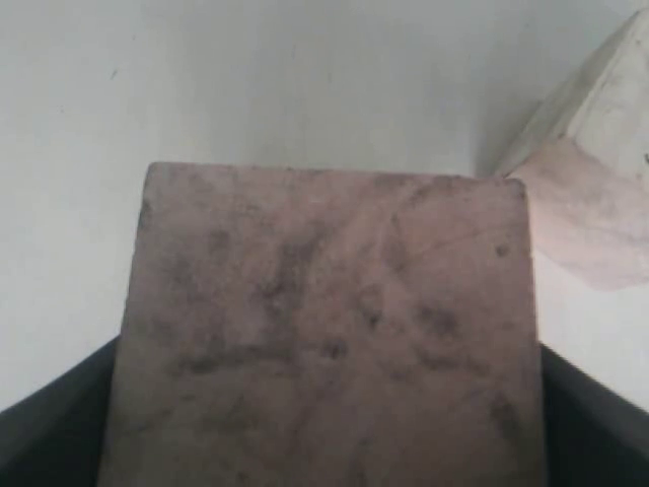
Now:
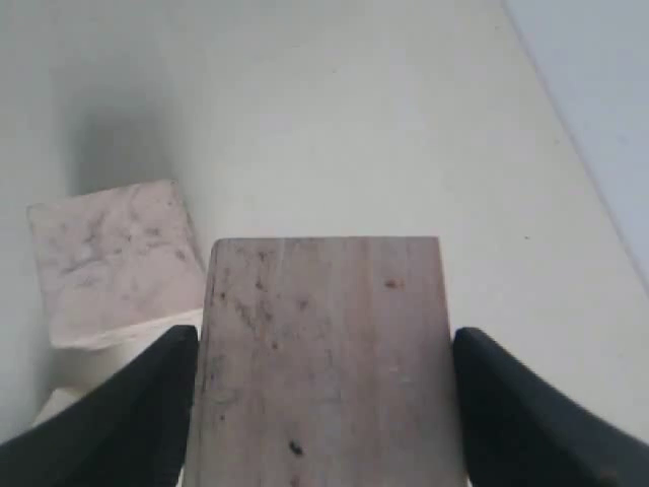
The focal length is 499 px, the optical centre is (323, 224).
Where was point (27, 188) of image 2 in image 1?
[164, 143]
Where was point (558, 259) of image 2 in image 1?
out of view
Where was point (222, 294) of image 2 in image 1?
moved
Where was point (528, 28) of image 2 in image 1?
out of view
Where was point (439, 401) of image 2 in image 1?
moved
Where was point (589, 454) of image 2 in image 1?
on the gripper
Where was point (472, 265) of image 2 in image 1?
out of view
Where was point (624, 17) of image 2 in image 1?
out of view
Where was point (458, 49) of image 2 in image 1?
out of view
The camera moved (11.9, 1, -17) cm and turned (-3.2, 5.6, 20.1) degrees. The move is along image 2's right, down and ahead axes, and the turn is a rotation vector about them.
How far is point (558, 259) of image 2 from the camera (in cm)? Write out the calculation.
Same point in image 1: out of view, so can't triangulate
Depth ≈ 38.4 cm
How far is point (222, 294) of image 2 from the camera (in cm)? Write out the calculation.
Same point in image 1: it moved, so can't triangulate
Depth ≈ 12.1 cm
